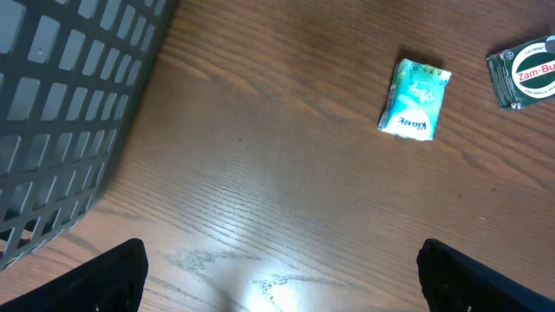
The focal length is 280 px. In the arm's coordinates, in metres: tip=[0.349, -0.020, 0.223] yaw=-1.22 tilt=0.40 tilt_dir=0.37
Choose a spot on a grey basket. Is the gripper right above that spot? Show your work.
Grey basket: pixel (80, 44)
Spot straight below the gripper: (281, 174)
Offset right in the image ≈ -0.132 m
Offset up in the image ≈ 0.100 m
Image right, in the arm's axes = (cos(yaw), sin(yaw)) = (cos(-1.22), sin(-1.22)) = (0.344, -0.939)
Image up, in the arm's axes = (-sin(yaw), cos(yaw)) = (0.939, 0.344)
Move = offset right × image right + offset up × image up = -0.132 × (0.344, -0.939) + 0.100 × (0.939, 0.344) = (0.048, 0.158) m
Target = tip + move = (0.349, -0.020) + (0.048, 0.158) = (0.397, 0.138) m
Distance to move = √(0.048² + 0.158²) = 0.165 m
Lined up (within 0.02 m)? 0.165 ≥ 0.02, so no
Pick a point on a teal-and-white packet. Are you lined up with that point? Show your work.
Teal-and-white packet: pixel (417, 90)
Spot straight below the gripper: (281, 174)
Offset right in the image ≈ 0.136 m
Offset up in the image ≈ 0.091 m
Image right, in the arm's axes = (cos(yaw), sin(yaw)) = (cos(-1.22), sin(-1.22)) = (0.344, -0.939)
Image up, in the arm's axes = (-sin(yaw), cos(yaw)) = (0.939, 0.344)
Move = offset right × image right + offset up × image up = 0.136 × (0.344, -0.939) + 0.091 × (0.939, 0.344) = (0.132, -0.096) m
Target = tip + move = (0.349, -0.020) + (0.132, -0.096) = (0.481, -0.116) m
Distance to move = √(0.132² + (-0.096)²) = 0.163 m
Lined up (within 0.02 m)? 0.163 ≥ 0.02, so no
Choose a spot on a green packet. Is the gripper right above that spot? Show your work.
Green packet: pixel (521, 66)
Spot straight below the gripper: (281, 174)
Offset right in the image ≈ 0.245 m
Offset up in the image ≈ 0.118 m
Image right, in the arm's axes = (cos(yaw), sin(yaw)) = (cos(-1.22), sin(-1.22)) = (0.344, -0.939)
Image up, in the arm's axes = (-sin(yaw), cos(yaw)) = (0.939, 0.344)
Move = offset right × image right + offset up × image up = 0.245 × (0.344, -0.939) + 0.118 × (0.939, 0.344) = (0.195, -0.189) m
Target = tip + move = (0.349, -0.020) + (0.195, -0.189) = (0.544, -0.209) m
Distance to move = √(0.195² + (-0.189)²) = 0.272 m
Lined up (within 0.02 m)? 0.272 ≥ 0.02, so no
